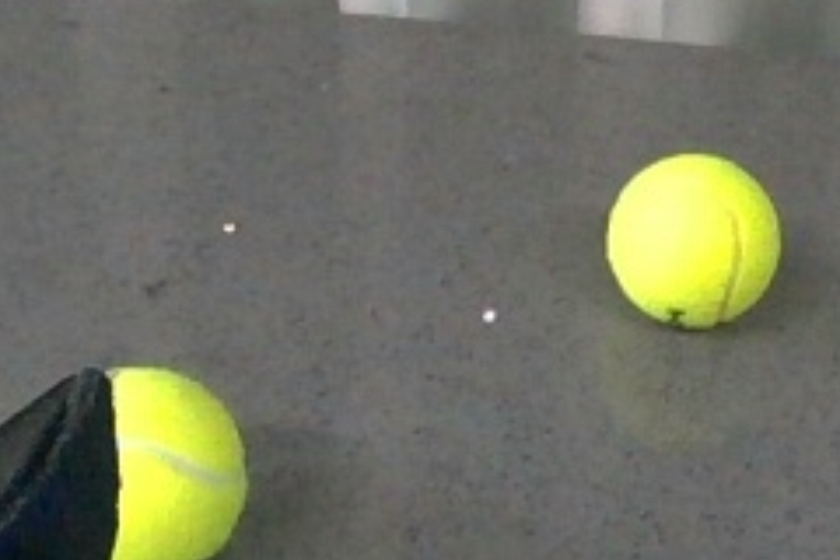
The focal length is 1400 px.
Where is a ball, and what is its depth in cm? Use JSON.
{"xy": [694, 239], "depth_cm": 52.6}
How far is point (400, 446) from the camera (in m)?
0.491
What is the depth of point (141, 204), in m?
0.610
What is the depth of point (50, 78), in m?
0.707
